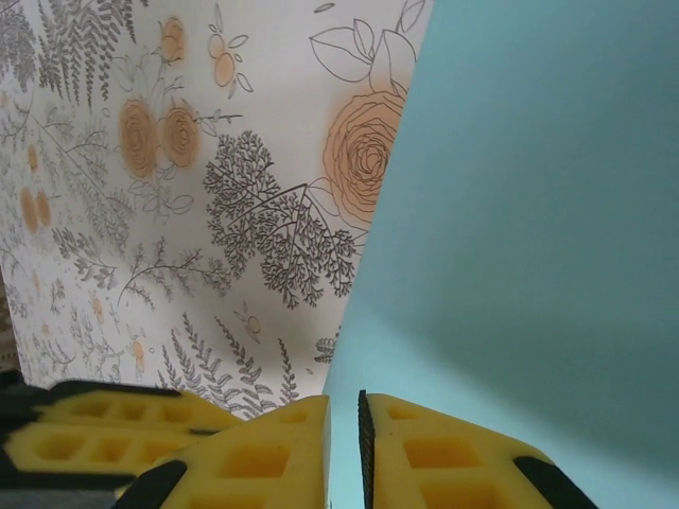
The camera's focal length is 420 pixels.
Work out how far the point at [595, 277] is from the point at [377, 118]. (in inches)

2.8 inches.

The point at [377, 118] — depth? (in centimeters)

12.0 centimeters.

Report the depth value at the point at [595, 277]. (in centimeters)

9.1 centimeters.

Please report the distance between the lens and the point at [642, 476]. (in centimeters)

9.1 centimeters.

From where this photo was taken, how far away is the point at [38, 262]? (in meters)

0.361 meters.

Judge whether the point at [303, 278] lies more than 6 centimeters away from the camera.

Yes.

